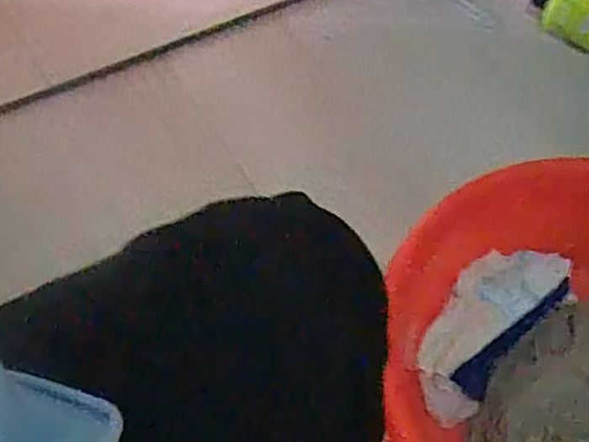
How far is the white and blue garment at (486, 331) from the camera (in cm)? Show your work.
Edges: (560, 255), (431, 415)
True size ≈ 24.5 cm
Size in pixels = sqrt((560 - 431)^2 + (415 - 255)^2) = 206 px
Focal length ≈ 660 px
Distance = focal length * true size / size in pixels = 660 * 24.5 / 206 = 78.5 cm
